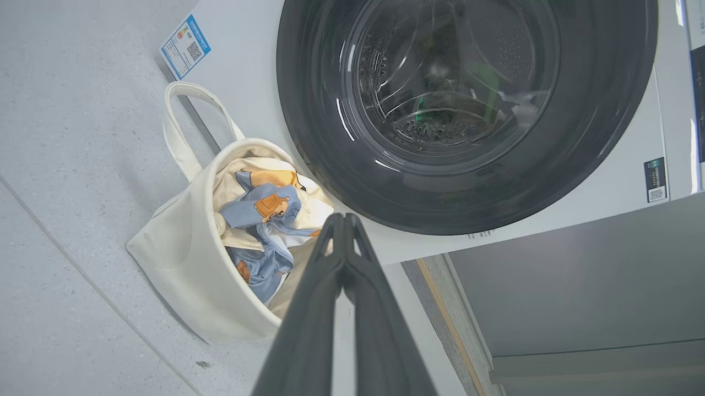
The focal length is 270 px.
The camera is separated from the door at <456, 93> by 429 mm.
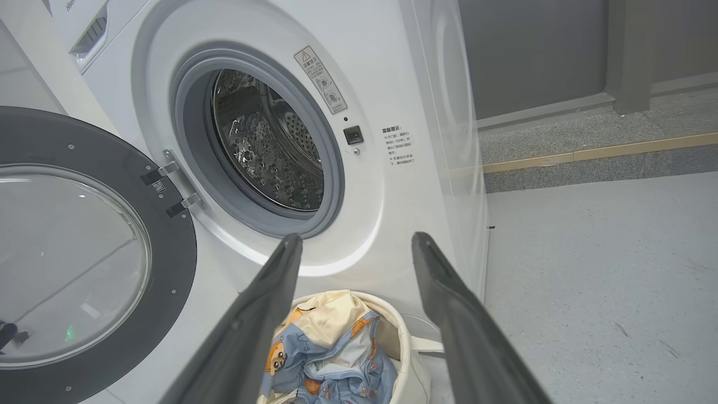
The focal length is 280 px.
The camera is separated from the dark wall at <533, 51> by 962 mm.
